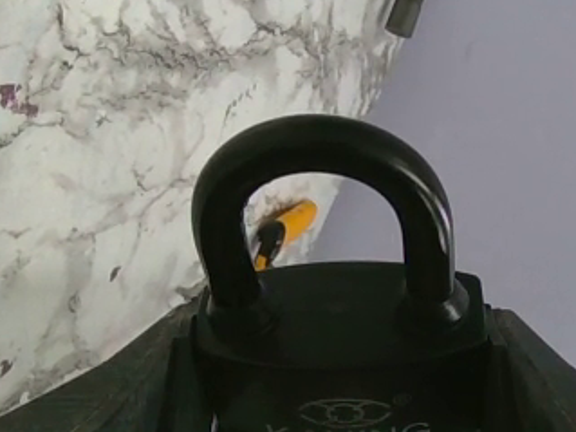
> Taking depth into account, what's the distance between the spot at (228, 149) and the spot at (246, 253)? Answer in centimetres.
Approximately 2.2cm.
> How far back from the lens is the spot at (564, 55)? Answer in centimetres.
Approximately 80.6cm.
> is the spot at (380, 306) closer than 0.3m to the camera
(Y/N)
Y.
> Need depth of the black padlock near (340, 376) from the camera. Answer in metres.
Approximately 0.119m.
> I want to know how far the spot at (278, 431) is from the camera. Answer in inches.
Approximately 5.1in.
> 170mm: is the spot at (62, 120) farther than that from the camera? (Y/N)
Y.
